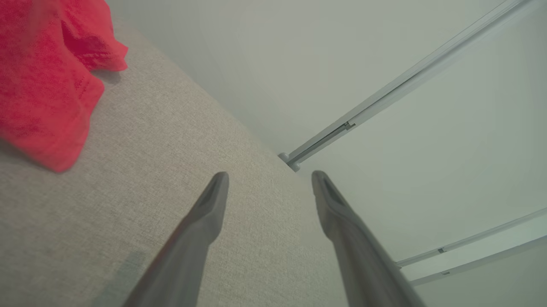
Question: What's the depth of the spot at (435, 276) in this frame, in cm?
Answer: 107.8

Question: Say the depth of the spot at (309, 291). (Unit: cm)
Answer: 25.3

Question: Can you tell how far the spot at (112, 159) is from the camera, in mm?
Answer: 165

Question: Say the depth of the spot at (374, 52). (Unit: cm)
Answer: 60.2

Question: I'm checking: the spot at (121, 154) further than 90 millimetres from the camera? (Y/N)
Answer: Y

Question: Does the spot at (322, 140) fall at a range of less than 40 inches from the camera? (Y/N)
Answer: Y

